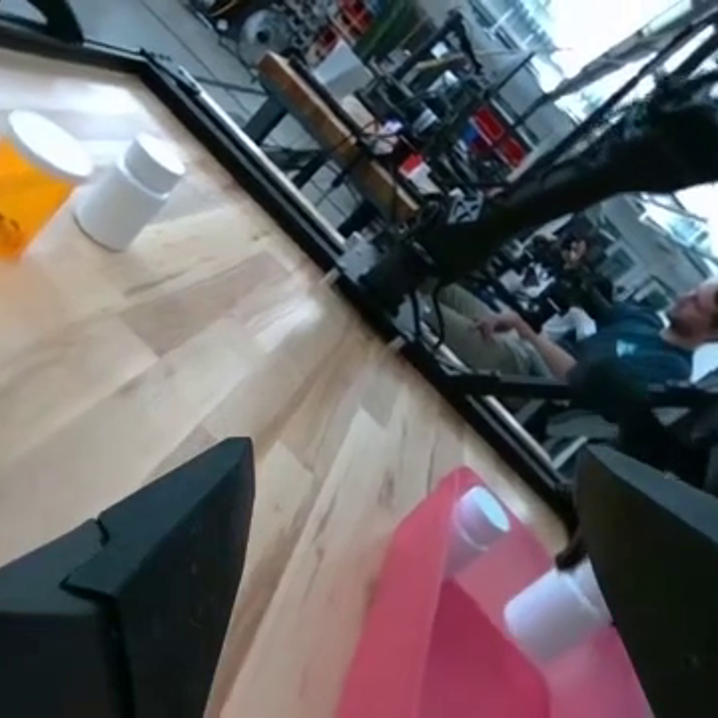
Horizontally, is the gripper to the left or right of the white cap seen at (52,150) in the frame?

right

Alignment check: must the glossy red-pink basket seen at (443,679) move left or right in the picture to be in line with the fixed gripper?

left

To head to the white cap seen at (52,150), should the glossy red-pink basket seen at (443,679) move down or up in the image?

up

